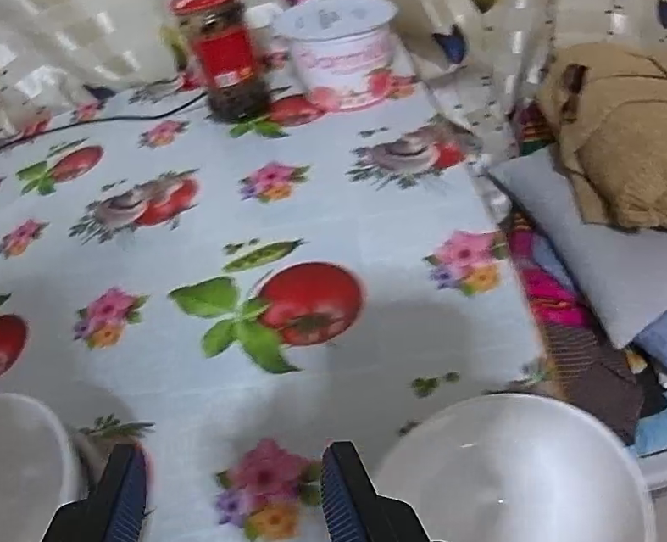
Of the point at 447,176 and the point at 169,467, which lies nearer to the camera? -> The point at 169,467
Of the point at 507,37 and the point at 69,246, which lies nearer to the camera? -> The point at 69,246
Of the point at 84,423 and the point at 530,136, which lies nearer to the camera? -> The point at 84,423
please estimate depth for the point at 372,148
A rough figure will do. Spell it out. -> Forty-three centimetres
